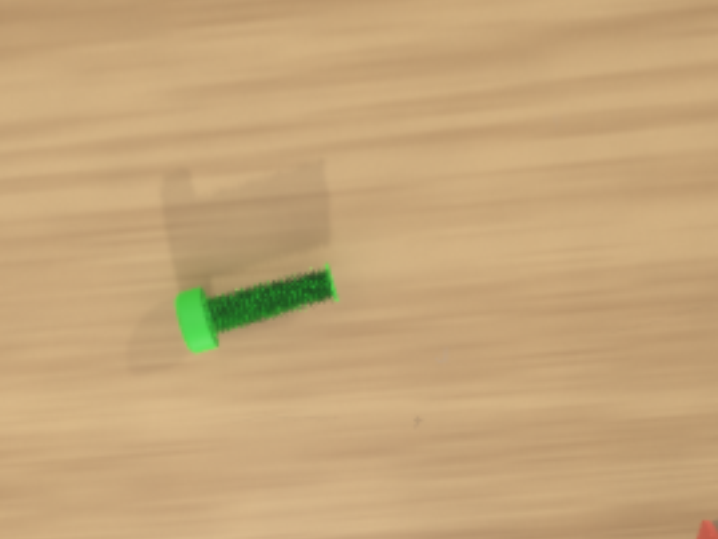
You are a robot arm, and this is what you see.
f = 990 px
Q: Nearer to camera: pixel [444, 484], or the bolt @ [246, 305]?
A: The bolt @ [246, 305].
Q: Please report the distance between the lens and pixel [14, 268].
A: 186mm.
Q: Measure pixel [444, 484] to the bolt @ [246, 305], straight line.
A: 70mm.
Q: Find the depth of pixel [108, 268].
A: 189mm.
Q: Estimate how far from the lens pixel [703, 153] is.
A: 197mm.
Q: Next, the distance between pixel [660, 230] and pixel [500, 342].
A: 37mm.
Q: Please report the distance between the lens and pixel [660, 230].
A: 204mm.
Q: what is distance of pixel [121, 428] to the camera
A: 207mm.
